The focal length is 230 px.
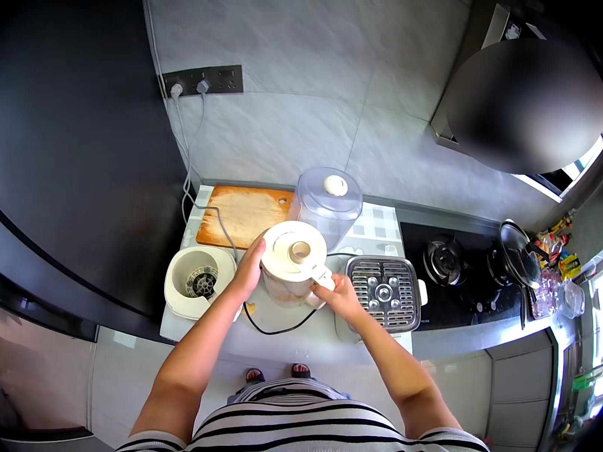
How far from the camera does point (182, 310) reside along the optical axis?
1.554 feet

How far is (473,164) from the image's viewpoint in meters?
0.700

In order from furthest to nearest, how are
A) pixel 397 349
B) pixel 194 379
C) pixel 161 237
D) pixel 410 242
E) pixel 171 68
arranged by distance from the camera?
pixel 410 242, pixel 161 237, pixel 171 68, pixel 397 349, pixel 194 379

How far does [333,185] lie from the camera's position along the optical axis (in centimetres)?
61.0

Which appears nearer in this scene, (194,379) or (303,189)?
(194,379)

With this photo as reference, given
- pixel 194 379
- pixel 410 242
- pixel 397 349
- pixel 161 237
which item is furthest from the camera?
pixel 410 242

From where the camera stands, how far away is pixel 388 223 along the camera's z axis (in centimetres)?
86.1

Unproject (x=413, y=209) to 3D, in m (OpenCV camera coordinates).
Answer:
(0.486, -0.073, 0.927)

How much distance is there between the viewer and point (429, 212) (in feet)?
2.997

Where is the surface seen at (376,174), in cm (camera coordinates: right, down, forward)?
(27.5, -18.9, 80.4)

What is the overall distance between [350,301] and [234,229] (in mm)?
501

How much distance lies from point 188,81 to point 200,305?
0.605 metres

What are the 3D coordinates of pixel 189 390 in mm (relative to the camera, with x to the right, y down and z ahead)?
(-166, 247, 255)

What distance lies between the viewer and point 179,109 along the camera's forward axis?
56.4 cm

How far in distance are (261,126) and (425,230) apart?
0.717 metres

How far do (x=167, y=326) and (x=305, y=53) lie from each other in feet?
2.855

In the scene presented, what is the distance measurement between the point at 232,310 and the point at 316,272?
175 mm

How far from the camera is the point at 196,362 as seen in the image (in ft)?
0.927

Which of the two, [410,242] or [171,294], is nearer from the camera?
[171,294]

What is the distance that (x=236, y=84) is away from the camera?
20.70 inches

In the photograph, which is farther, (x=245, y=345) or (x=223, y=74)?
(x=245, y=345)

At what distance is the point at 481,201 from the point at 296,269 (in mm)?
943

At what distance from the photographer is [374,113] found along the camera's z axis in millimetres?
590
